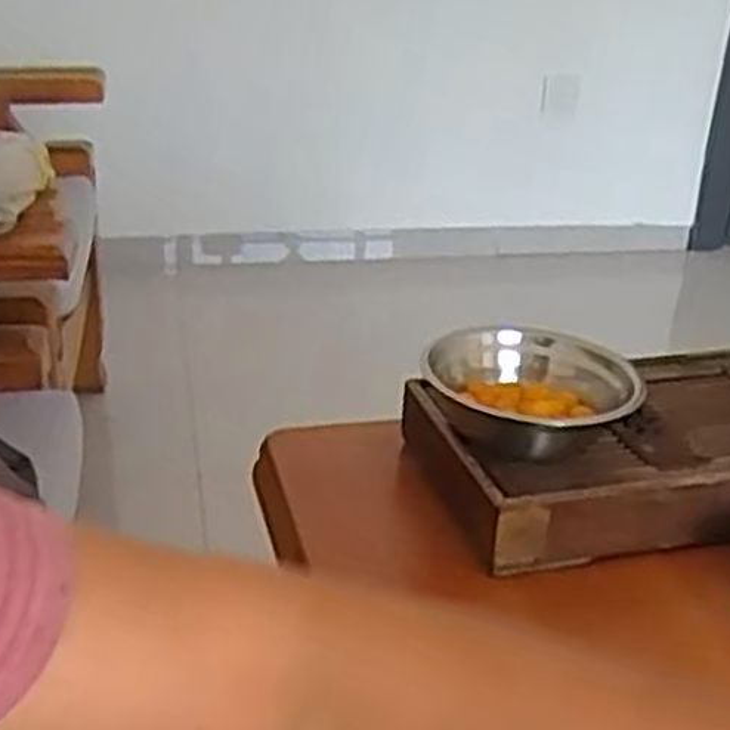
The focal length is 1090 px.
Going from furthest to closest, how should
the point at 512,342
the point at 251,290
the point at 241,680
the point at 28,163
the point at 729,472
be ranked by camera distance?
1. the point at 251,290
2. the point at 28,163
3. the point at 512,342
4. the point at 729,472
5. the point at 241,680

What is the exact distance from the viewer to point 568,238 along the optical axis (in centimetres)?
281.2

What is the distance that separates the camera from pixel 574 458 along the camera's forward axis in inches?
33.48

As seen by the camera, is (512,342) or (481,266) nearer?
(512,342)

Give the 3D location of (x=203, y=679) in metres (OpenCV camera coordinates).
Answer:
(-0.044, 0.085, 0.290)

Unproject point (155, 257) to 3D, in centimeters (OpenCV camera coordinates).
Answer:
(-51.6, -26.4, 267.1)

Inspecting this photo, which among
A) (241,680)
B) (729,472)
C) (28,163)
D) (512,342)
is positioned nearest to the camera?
(241,680)

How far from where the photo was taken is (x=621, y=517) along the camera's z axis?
804 millimetres

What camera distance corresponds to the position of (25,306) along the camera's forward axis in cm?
120.3

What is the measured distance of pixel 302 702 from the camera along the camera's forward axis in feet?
0.994

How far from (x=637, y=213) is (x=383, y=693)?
8.480 ft

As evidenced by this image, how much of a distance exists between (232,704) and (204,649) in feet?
0.055

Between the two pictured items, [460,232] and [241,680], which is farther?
[460,232]

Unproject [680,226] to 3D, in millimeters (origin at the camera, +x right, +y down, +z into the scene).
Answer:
(780, -341, 2756)

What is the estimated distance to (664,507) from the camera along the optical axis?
0.811 meters

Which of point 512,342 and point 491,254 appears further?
point 491,254

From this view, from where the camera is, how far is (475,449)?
857 mm

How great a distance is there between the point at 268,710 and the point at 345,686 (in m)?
0.023

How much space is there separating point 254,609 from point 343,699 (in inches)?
1.40

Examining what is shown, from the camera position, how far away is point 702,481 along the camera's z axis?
0.821 metres

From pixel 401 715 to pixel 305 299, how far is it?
7.709 ft

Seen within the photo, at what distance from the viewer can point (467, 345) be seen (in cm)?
94.0

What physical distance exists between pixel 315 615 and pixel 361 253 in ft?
8.350
